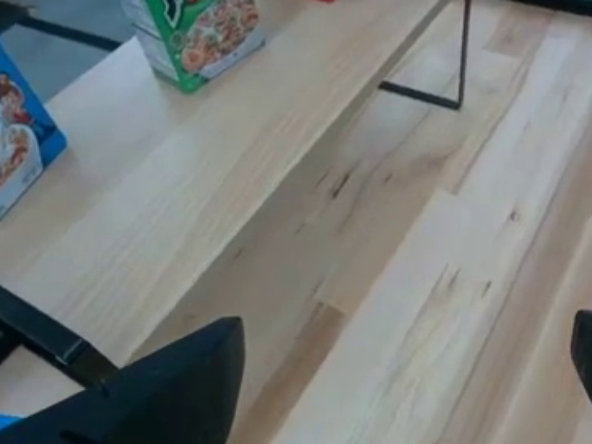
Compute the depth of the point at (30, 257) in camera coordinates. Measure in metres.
Roughly 0.299 m from the viewpoint.
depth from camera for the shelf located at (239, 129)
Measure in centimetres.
Roughly 33.7 cm from the viewpoint.
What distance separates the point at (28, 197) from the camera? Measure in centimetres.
It's 33.0 cm away.
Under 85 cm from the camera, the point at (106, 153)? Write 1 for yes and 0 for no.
1
